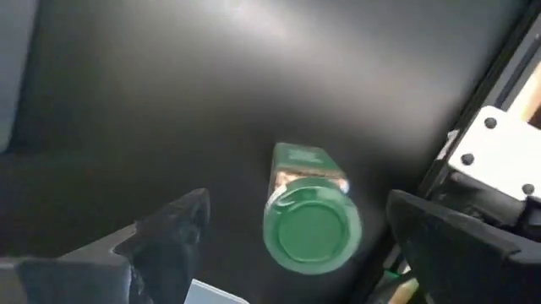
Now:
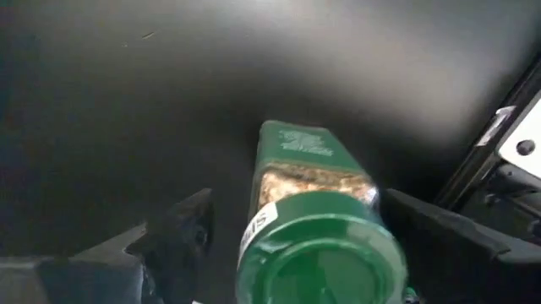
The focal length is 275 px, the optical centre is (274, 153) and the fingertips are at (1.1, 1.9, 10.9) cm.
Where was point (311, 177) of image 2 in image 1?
[308, 173]
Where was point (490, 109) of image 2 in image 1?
[446, 129]
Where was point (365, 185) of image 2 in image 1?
[342, 179]
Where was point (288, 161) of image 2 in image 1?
[293, 164]
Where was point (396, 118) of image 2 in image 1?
[374, 137]
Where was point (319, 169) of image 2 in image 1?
[313, 169]
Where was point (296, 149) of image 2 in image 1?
[298, 159]
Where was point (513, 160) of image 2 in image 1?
[460, 169]
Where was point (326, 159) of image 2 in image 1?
[318, 164]
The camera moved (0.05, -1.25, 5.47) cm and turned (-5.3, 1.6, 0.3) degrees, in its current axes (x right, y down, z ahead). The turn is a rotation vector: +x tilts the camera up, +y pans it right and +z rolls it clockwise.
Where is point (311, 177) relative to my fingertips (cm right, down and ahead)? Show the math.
Match in image 1: (308, 173)
Lens distortion: small
With the camera's turn undone = (308, 173) rotated by (5.3, -1.6, -0.3) degrees = (300, 147)
Disparity in y = 147 - 177 = -30 px
Pixels from centre = 147 - 153 = -6 px
Depth = (focal length * move down - pixels from centre * move ahead) / disparity = (275 * (-1.25) - (-6) * 5.47) / (-30) = (-343.75 - (-32.82)) / (-30) = -310.93 / (-30) = 10.4 cm
Right of the camera = (x - centre x) * depth / focal length = (311 - 274) * 10.4 / 275 = 1.4 cm
Down from the camera = (y - centre y) * depth / focal length = (177 - 153) * 10.4 / 275 = 0.9 cm
From the fingertips = (right, down, depth) - fingertips = (1.4, 0.9, 10.4) - (1.1, 1.9, 10.9) = (0.3, -1.0, -0.5) cm
Between the fingers? maybe
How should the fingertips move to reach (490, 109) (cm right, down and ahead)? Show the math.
Match in image 1: (446, 129)
Lens distortion: small
With the camera's turn undone = (446, 129) rotated by (5.3, -1.6, -0.3) degrees = (437, 103)
Disparity in x = 437 - 490 = -53 px
Pixels from centre = 437 - 274 = 163 px
Depth = (focal length * move right - pixels from centre * move ahead) / disparity = (275 * 0.05 - 163 * 5.47) / (-53) = (13.75 - 891.61) / (-53) = -877.86 / (-53) = 16.6 cm
Right of the camera: about 13.2 cm
Down from the camera: about -2.7 cm
From the fingertips = (right, down, depth) - fingertips = (13.2, -2.7, 16.6) - (1.1, 1.9, 10.9) = (12.1, -4.6, 5.7) cm
Between the fingers? no
